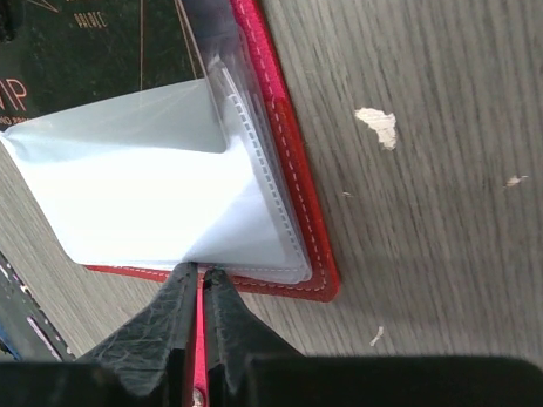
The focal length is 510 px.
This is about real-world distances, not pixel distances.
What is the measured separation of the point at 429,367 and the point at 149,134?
97mm

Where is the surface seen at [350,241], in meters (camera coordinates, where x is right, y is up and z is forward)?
(0.019, -0.009, 0.128)

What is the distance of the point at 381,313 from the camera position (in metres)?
0.138

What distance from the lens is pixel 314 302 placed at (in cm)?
14.7

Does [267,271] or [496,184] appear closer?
[496,184]

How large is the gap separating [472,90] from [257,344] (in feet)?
0.193

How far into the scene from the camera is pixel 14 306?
0.845ft

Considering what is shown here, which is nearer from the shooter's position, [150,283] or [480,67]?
[480,67]

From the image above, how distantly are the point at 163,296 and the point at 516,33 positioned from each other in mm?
84

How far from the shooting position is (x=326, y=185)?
12.1 centimetres

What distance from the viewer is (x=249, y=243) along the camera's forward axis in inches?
5.02

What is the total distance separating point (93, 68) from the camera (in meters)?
0.112

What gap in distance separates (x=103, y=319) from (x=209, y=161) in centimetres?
13.2

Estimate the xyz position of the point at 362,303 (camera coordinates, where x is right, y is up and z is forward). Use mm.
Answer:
(24, -27, 139)

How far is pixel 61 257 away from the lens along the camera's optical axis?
202 millimetres

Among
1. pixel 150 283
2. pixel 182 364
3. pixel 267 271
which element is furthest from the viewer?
pixel 150 283

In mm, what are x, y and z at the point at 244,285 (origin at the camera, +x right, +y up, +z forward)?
(-8, -24, 150)

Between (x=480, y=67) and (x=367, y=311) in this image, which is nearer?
(x=480, y=67)

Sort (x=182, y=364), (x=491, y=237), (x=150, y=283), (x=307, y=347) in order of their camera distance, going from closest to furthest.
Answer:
(x=182, y=364), (x=491, y=237), (x=307, y=347), (x=150, y=283)

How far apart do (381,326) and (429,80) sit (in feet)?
0.232

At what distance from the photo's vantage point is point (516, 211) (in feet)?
0.345

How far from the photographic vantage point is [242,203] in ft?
0.396
